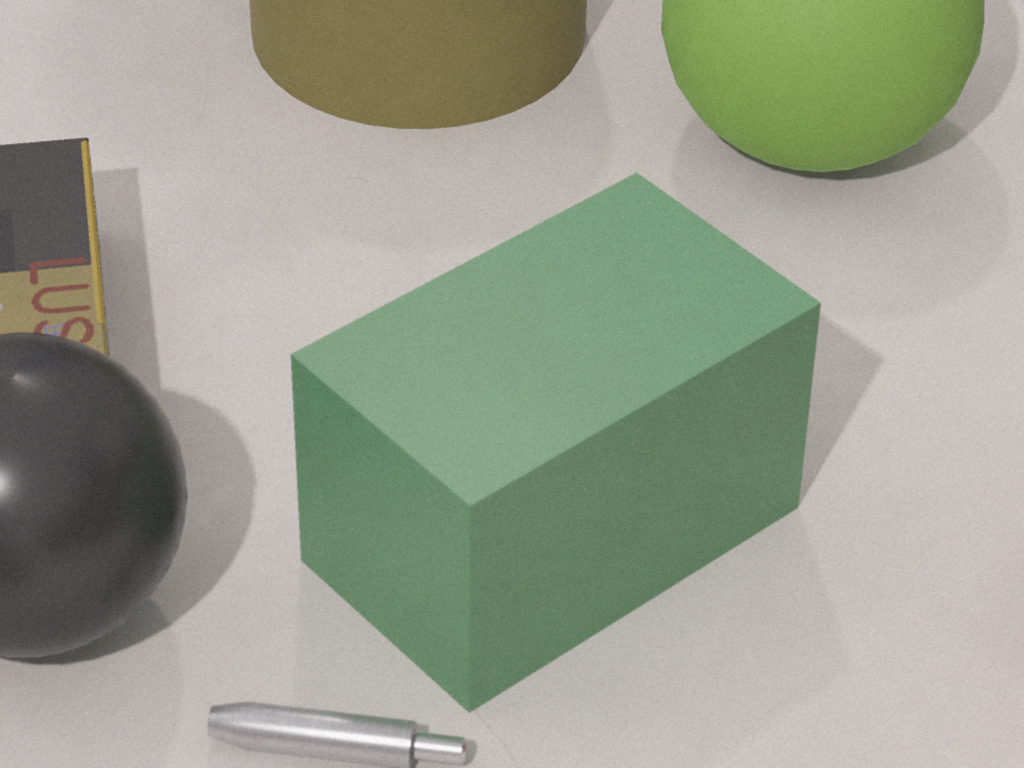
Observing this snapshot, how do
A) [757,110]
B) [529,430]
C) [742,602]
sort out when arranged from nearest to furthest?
[529,430] → [742,602] → [757,110]

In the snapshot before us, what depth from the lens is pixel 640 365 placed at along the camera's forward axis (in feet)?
1.933

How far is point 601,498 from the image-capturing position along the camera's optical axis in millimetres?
588

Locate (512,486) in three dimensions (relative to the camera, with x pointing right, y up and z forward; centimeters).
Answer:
(0.0, -2.0, 56.4)

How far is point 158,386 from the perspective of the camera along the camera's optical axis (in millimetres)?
672

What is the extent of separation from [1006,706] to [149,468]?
0.183m

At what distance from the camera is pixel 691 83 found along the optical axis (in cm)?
71.1

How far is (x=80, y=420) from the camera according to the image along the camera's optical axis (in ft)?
1.874

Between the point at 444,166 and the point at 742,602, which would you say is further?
the point at 444,166

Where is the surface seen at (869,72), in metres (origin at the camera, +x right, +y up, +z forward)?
(0.085, 0.074, 0.689)

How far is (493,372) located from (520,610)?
0.160 ft

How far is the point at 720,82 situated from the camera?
0.701 metres

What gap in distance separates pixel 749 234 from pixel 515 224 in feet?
0.190

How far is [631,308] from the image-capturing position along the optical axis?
0.602 m

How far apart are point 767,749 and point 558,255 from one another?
11.3 cm

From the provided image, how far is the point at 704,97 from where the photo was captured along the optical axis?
0.710 metres

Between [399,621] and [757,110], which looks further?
[757,110]
